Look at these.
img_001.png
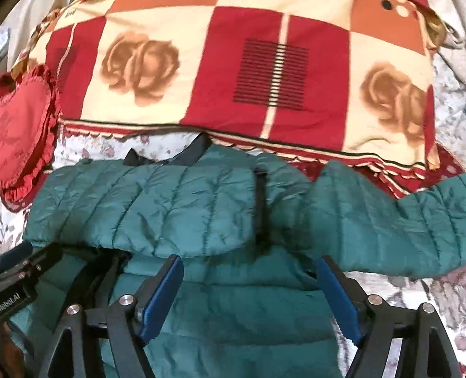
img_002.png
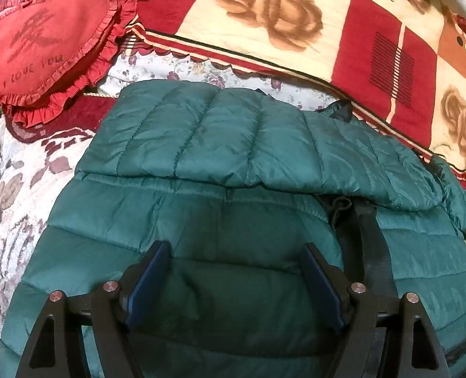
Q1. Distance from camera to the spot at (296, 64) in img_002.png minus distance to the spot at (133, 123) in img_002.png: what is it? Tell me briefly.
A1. Close to 120 mm.

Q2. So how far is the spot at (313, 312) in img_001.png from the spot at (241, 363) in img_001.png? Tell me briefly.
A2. 70 mm

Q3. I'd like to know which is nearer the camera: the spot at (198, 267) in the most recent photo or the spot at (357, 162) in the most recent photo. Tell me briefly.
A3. That's the spot at (198, 267) in the most recent photo.

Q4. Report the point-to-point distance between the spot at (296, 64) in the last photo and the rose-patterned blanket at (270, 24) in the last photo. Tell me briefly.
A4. Roughly 89 mm in a straight line.

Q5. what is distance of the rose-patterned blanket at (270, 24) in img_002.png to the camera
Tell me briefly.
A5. Estimated at 269 mm.

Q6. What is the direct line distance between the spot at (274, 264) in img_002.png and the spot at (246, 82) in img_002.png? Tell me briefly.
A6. Roughly 294 mm.

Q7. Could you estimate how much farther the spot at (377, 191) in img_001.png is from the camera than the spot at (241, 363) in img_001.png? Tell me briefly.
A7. The gap is 133 mm.

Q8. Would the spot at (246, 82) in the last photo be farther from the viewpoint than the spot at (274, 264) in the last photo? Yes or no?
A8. Yes

